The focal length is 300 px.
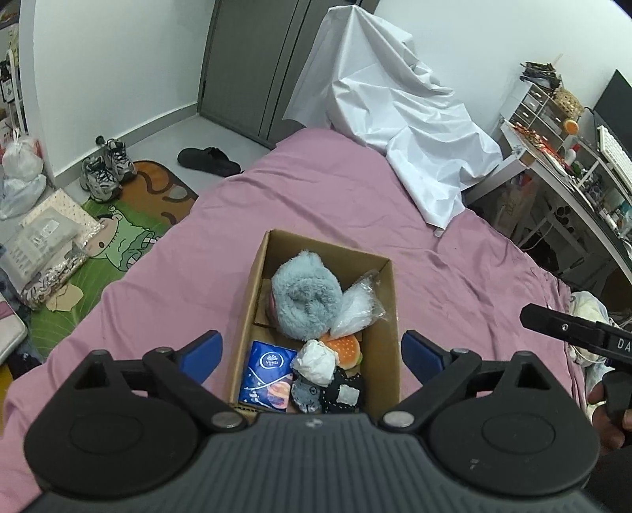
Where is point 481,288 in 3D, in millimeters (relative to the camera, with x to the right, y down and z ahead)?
(335, 50, 520)

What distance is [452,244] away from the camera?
580mm

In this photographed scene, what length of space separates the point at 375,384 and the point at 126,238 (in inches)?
37.32

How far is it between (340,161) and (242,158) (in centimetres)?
85.4

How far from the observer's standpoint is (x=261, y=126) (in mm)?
1393

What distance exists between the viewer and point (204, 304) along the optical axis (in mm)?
355

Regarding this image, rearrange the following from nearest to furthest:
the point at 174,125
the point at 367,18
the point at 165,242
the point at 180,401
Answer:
the point at 180,401, the point at 165,242, the point at 367,18, the point at 174,125

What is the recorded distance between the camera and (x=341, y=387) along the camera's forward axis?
313 millimetres

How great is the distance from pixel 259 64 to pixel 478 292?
134.4cm

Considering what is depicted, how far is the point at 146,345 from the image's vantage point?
298mm

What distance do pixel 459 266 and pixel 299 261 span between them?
378 mm

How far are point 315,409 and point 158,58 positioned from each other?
4.921 feet

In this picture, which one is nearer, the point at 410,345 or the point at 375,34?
the point at 410,345

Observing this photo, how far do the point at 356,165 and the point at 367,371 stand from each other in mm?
474

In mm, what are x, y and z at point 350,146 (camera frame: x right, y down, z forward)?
(92, -291, 693)

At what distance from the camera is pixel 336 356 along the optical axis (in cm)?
31.7

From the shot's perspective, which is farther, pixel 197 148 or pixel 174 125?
pixel 174 125

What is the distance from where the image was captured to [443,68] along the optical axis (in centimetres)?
85.8

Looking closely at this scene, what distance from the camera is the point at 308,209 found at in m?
0.500

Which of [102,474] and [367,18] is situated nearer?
[102,474]

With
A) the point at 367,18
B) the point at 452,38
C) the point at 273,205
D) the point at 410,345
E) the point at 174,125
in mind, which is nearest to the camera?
the point at 410,345

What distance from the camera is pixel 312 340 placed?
12.61 inches

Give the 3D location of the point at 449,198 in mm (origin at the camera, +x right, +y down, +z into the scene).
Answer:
(342, -164, 677)
